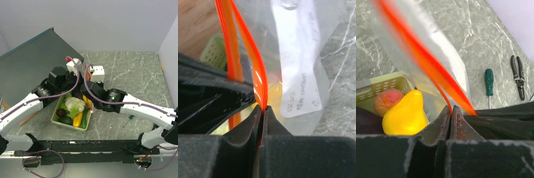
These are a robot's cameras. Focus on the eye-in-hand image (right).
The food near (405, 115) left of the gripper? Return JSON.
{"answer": true}
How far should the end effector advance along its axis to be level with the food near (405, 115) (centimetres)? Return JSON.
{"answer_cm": 4.9}
